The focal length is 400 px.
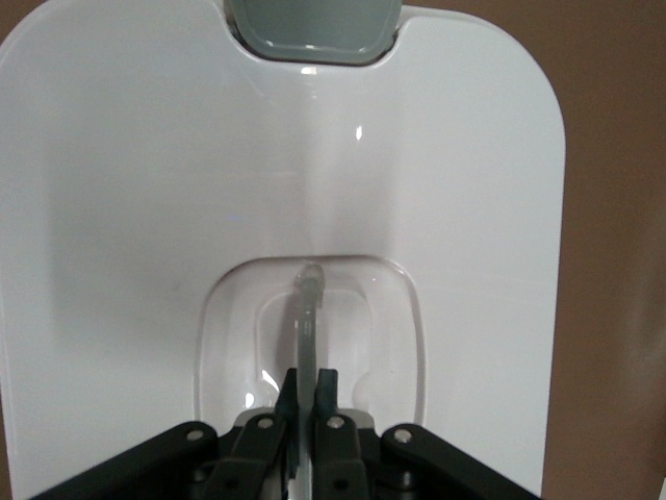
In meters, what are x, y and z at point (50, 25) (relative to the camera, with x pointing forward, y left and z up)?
(0.135, 0.096, 0.077)

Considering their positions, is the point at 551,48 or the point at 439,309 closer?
the point at 439,309

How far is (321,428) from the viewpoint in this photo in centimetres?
11.6

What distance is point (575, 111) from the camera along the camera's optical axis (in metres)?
0.41

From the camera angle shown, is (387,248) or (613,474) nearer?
(387,248)

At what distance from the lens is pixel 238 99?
15.5 cm

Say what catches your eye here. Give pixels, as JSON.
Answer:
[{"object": "clear handle", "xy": [309, 307]}]

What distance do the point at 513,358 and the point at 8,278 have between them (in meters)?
0.21

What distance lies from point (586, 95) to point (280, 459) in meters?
0.46

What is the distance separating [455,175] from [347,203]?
4.9 cm

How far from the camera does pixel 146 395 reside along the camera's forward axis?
16.9 cm

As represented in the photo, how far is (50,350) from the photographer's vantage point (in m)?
0.16

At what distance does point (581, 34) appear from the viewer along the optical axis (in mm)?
393

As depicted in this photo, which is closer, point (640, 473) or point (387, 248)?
point (387, 248)

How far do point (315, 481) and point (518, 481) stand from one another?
5.79 inches

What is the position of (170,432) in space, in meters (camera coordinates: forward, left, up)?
(0.112, 0.047, -0.050)

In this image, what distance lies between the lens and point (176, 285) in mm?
168

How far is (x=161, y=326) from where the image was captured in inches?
6.69
